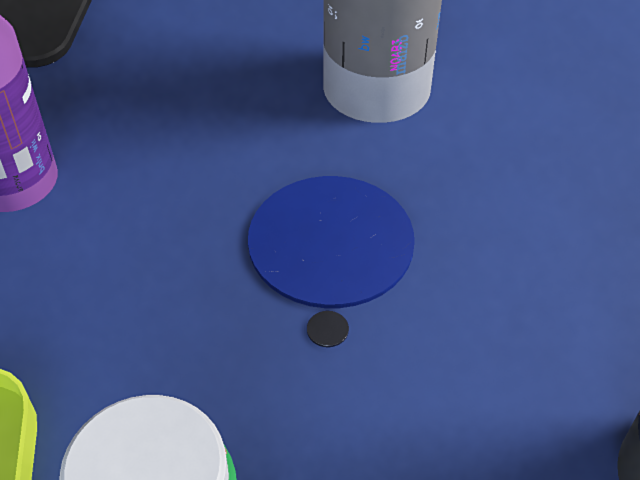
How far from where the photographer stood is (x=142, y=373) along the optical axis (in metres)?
0.507

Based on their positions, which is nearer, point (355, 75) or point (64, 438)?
point (64, 438)

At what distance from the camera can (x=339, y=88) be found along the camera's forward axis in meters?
0.625

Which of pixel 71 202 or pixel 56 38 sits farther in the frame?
pixel 56 38

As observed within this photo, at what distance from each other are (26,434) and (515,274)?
287 millimetres

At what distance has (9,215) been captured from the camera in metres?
0.580

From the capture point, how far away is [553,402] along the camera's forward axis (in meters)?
0.496

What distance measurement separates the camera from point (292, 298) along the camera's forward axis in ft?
1.761

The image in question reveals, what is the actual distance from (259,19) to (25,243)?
0.842ft

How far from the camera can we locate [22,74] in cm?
53.0

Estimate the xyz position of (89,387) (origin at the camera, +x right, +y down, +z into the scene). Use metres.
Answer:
(-0.124, 0.080, 0.502)

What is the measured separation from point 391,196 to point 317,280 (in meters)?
0.081

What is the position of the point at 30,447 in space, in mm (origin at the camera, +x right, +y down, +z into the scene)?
(-146, 105, 471)

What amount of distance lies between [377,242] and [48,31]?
30.3 centimetres

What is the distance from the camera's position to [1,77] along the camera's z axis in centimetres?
51.2

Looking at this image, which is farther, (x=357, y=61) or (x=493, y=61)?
(x=493, y=61)

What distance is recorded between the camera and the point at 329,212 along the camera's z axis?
57.6 centimetres
